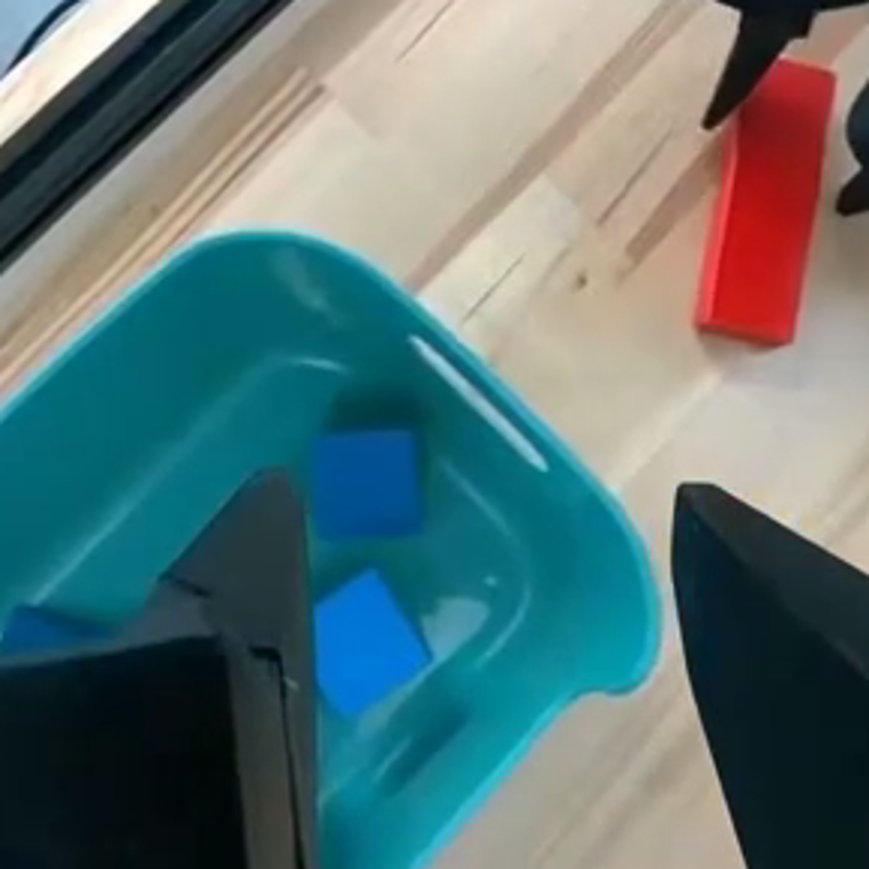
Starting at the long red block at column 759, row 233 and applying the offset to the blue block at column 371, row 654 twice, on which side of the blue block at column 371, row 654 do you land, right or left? left
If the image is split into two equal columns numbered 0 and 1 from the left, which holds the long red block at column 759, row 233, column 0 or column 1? column 1
